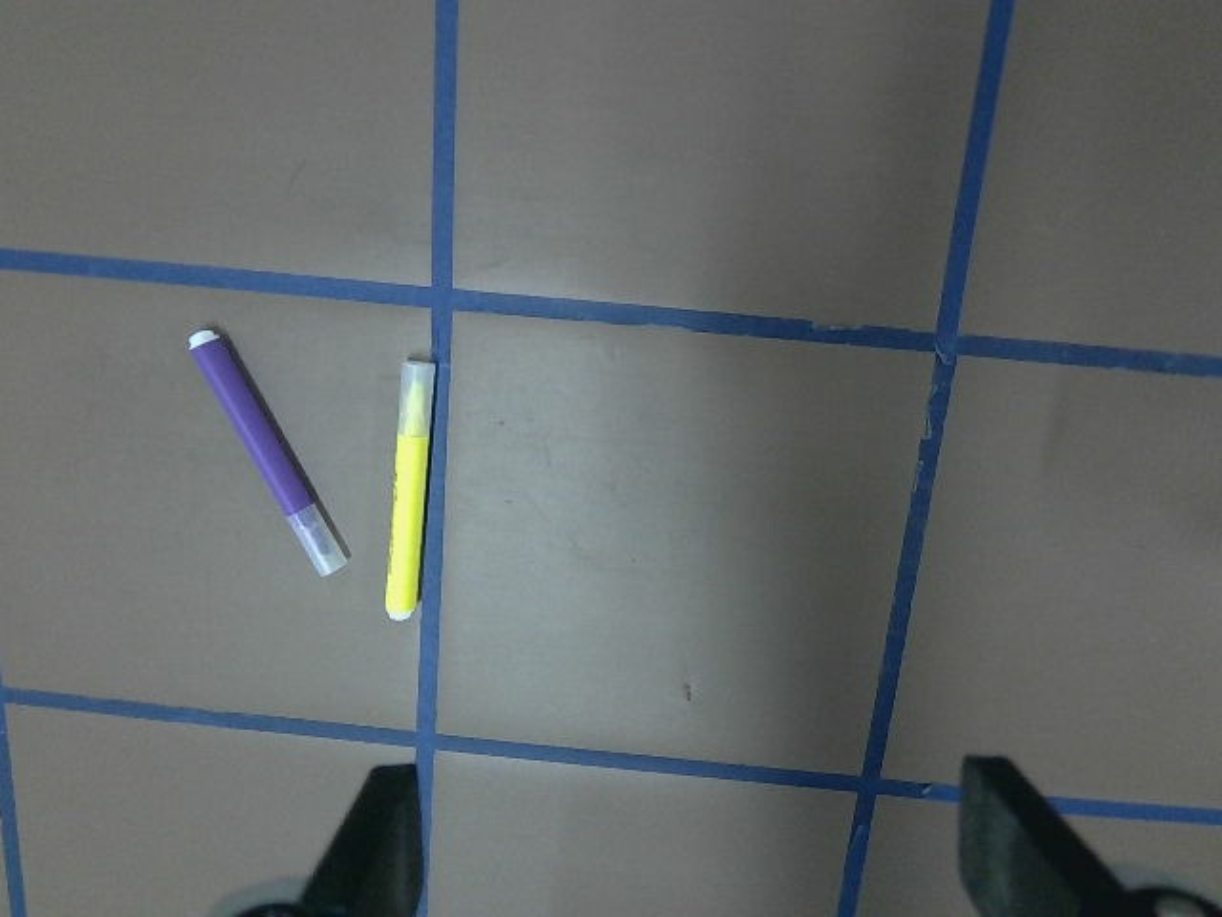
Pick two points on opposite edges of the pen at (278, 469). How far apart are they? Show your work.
Physical span ≈ 13.4 cm
Opposite edges: (200, 331), (336, 570)
Apparent span = √((336 − 200)² + (570 − 331)²) = 275 px
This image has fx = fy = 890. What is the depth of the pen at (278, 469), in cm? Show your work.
Depth = focal length × physical span / apparent span = 890 × 13.4 / 275 = 43.4 cm
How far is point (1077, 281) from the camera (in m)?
0.409
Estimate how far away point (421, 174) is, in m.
0.411
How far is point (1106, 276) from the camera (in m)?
0.407
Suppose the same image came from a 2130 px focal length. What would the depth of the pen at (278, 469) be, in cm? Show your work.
Depth = focal length × physical span / apparent span = 2130 × 13.4 / 275 = 103.8 cm
